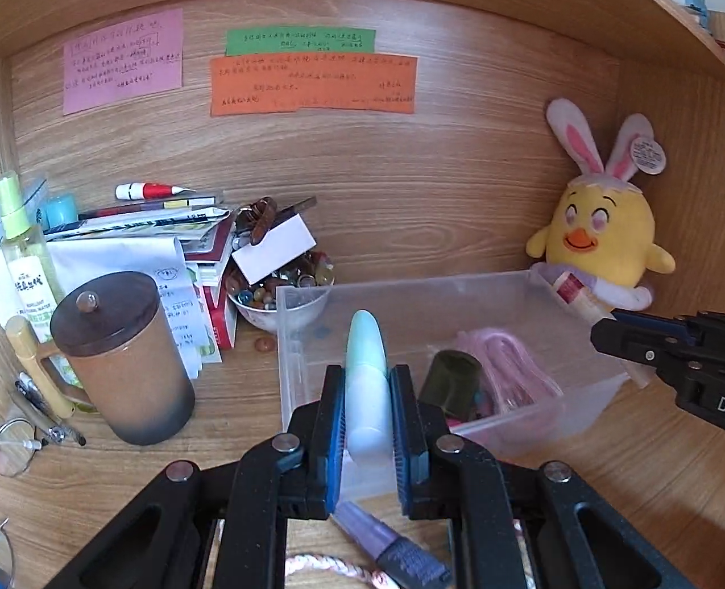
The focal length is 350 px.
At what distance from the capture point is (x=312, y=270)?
34.3 centimetres

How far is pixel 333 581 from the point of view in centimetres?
15.7

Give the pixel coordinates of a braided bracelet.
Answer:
(336,581)

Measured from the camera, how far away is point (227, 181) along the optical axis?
33.0 centimetres

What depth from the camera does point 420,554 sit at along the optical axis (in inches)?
6.12

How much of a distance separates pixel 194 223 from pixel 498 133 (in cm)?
34.3

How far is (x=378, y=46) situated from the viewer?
0.28 meters

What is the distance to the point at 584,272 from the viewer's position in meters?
0.33

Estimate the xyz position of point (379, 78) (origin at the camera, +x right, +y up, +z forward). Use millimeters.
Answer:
(16, 219, 305)

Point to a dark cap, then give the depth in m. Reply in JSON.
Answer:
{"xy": [452, 379], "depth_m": 0.250}

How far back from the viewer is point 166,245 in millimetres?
209

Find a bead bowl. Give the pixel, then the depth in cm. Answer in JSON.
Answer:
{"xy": [258, 298], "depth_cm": 31.1}

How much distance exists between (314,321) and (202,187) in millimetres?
184

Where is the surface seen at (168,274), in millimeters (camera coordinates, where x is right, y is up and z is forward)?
(-151, 15, 242)

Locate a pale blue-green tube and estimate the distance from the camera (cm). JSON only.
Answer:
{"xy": [367, 370], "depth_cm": 11.4}

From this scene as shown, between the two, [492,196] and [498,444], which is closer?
[498,444]

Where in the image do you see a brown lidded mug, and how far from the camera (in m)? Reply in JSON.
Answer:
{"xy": [123, 353], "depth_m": 0.178}

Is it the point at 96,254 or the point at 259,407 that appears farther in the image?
the point at 259,407

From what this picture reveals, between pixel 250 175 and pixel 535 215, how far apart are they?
37.0cm

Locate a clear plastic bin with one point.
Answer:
(307, 376)

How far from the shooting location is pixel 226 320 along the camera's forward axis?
0.30 metres

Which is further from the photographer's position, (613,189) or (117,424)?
(613,189)

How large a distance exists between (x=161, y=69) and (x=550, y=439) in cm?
48.3
